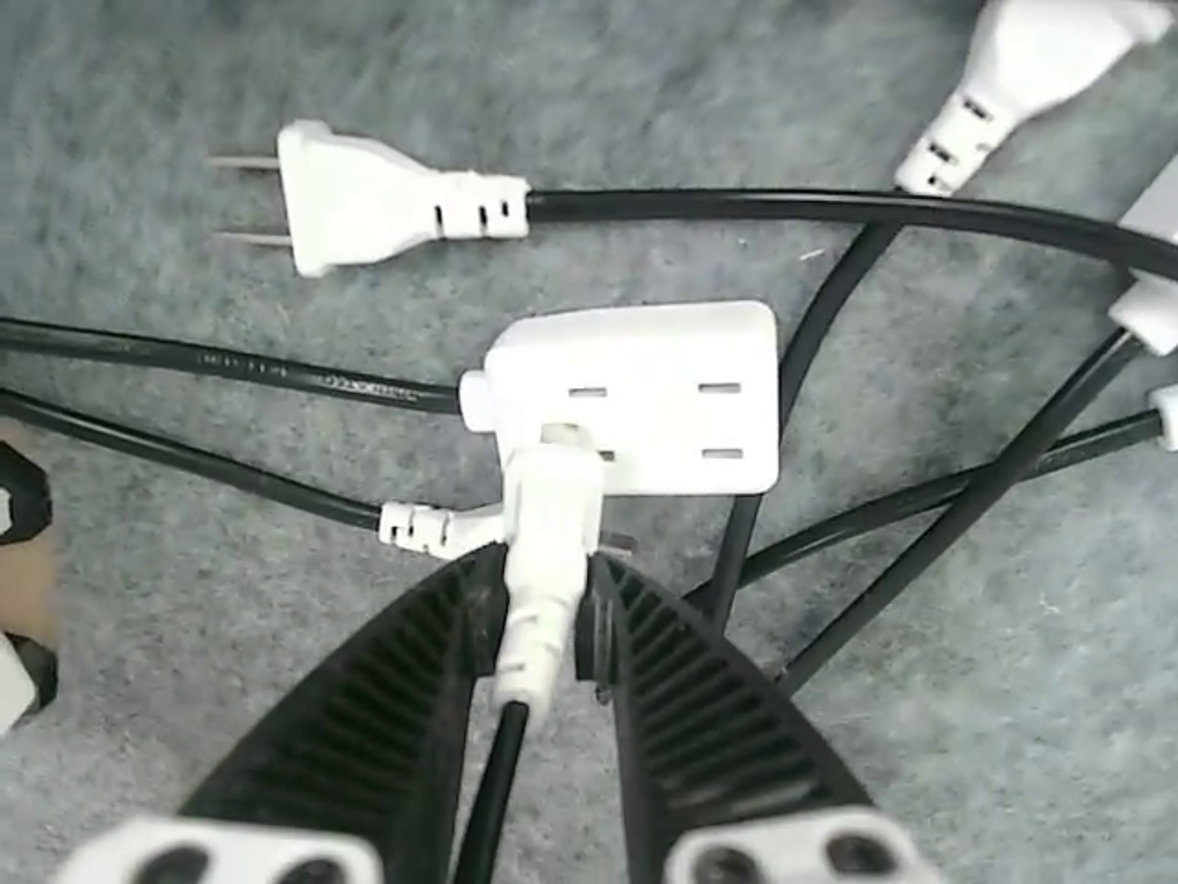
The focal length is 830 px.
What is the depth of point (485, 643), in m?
0.117
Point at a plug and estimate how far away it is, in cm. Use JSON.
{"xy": [547, 535], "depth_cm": 12.9}
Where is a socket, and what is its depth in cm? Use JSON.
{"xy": [634, 395], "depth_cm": 14.6}
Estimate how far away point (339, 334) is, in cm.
16.1
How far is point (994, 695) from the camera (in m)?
0.186
